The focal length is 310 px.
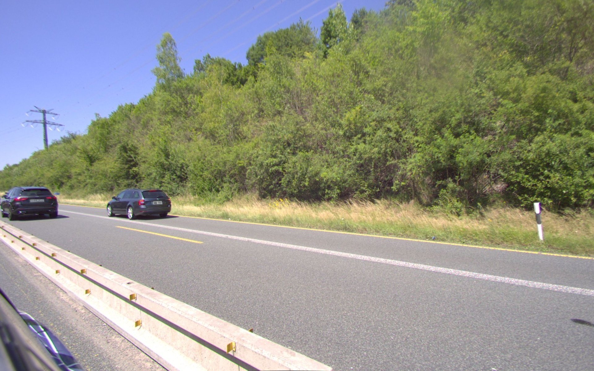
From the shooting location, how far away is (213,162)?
2016 cm

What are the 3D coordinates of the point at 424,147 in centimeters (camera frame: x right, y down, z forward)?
(509, -137, 1184)

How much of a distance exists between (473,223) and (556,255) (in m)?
2.15

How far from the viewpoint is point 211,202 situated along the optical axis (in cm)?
1959

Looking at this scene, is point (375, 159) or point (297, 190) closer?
point (375, 159)

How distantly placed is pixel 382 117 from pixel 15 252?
12.6m

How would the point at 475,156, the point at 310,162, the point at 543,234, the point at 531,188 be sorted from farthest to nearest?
the point at 310,162, the point at 531,188, the point at 475,156, the point at 543,234

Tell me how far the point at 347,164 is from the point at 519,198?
20.6ft

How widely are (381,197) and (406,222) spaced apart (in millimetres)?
4115

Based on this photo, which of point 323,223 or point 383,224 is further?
point 323,223

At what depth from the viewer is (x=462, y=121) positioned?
1131 cm

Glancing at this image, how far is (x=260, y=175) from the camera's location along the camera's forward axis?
1824 centimetres

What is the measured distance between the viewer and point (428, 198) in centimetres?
1213

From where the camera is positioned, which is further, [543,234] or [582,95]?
[582,95]

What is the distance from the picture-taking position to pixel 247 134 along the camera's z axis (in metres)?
23.6

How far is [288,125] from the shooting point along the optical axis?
656 inches

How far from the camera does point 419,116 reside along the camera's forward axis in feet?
42.5

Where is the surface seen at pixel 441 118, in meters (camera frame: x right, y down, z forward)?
(5.44, -2.32, 11.24)

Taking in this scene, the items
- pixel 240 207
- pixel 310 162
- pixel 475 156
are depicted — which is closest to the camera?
pixel 475 156

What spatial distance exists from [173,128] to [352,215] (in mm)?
29093

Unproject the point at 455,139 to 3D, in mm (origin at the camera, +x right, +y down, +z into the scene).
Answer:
(5725, -1516, 10825)

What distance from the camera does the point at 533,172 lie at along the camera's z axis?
1031 cm

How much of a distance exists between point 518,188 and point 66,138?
278 feet
